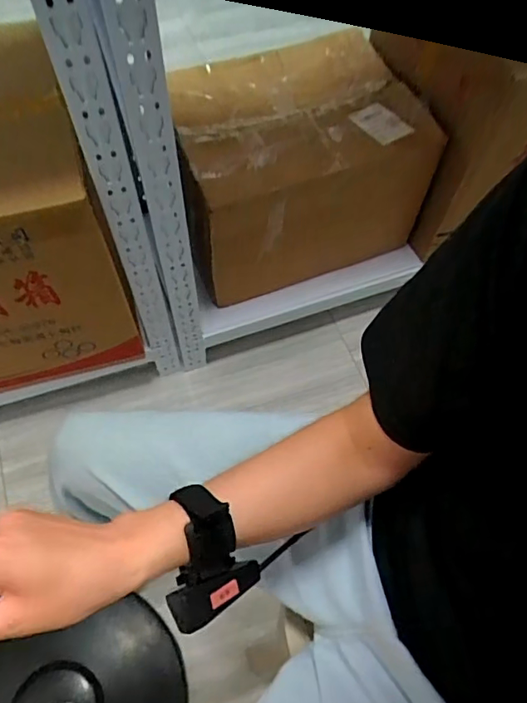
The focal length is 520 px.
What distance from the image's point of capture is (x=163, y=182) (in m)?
0.690

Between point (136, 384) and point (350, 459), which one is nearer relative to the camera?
point (350, 459)

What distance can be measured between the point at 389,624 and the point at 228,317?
0.752 meters

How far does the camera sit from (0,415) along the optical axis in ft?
3.729

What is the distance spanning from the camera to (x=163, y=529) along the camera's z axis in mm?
368

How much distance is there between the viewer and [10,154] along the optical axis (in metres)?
0.751

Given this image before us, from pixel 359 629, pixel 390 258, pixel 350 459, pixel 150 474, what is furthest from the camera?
pixel 390 258

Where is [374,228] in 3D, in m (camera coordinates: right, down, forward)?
(0.238, -0.262, 1.120)

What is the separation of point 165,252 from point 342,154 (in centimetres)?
35.8

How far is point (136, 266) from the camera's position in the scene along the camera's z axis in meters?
0.846

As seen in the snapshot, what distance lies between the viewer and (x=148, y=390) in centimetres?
121.2

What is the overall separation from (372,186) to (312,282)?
25.4 cm

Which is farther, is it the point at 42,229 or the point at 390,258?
the point at 390,258

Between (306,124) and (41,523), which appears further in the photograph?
(306,124)

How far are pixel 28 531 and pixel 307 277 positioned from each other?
3.047 feet

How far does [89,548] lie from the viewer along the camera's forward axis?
34.7 cm

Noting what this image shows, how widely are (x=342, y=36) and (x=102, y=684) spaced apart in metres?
1.313

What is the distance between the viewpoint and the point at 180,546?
370 mm

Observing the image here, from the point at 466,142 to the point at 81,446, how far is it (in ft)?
2.547

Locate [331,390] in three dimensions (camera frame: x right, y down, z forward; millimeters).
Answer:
(152, 87, 1178)

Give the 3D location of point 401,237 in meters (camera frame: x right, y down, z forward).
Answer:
(0.310, -0.256, 1.172)

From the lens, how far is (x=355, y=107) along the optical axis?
0.962 metres

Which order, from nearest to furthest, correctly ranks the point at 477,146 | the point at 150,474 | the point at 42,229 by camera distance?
the point at 150,474, the point at 42,229, the point at 477,146
